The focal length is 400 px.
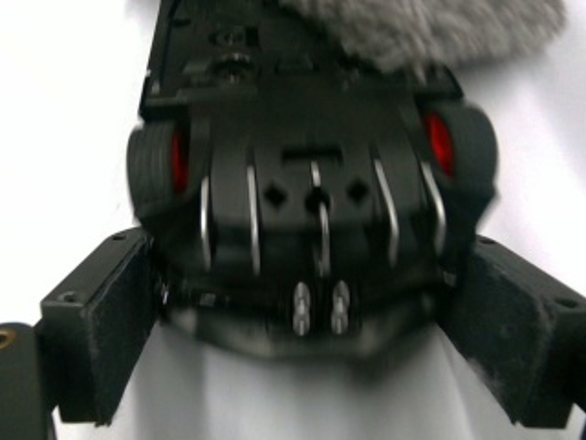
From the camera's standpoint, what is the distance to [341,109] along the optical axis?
0.257ft

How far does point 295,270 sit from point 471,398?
62mm

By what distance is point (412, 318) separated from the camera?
0.256 ft

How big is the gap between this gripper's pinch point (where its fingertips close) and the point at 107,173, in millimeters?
59

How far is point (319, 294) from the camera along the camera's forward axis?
69mm

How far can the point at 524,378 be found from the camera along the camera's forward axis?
6.5 centimetres

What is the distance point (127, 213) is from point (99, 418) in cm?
6.5

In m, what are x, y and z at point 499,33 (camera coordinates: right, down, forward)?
(0.056, -0.051, 0.114)

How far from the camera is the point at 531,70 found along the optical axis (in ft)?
0.459

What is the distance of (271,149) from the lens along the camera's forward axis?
0.234ft

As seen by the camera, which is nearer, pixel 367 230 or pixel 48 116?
pixel 367 230

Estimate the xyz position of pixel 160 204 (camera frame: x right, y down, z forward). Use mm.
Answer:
(-23, -3, 66)

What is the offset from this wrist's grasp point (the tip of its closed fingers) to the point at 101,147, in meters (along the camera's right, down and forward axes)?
(-0.058, -0.031, 0.007)

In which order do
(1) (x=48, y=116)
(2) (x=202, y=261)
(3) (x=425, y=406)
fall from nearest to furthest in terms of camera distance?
(2) (x=202, y=261) < (3) (x=425, y=406) < (1) (x=48, y=116)

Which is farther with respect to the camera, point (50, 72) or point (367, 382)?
point (50, 72)

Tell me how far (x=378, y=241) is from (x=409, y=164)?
0.051 ft

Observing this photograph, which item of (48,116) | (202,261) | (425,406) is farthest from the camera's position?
(48,116)

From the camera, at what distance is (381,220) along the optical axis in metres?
0.067

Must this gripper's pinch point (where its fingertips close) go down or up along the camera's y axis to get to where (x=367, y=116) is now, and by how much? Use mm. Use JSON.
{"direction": "up", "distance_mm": 28}

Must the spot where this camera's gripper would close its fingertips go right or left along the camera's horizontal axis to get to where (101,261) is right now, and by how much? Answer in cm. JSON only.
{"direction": "left", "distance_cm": 3.0}

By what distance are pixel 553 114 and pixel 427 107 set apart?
7.6cm

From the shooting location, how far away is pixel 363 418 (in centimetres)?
9.5

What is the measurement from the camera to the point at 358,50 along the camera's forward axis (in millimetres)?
85

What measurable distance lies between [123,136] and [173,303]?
0.232ft

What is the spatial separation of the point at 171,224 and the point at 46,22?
12.5 centimetres

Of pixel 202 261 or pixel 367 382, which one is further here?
pixel 367 382

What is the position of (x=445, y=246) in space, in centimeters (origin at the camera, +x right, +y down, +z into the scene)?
(2.7, 0.5, 7.4)
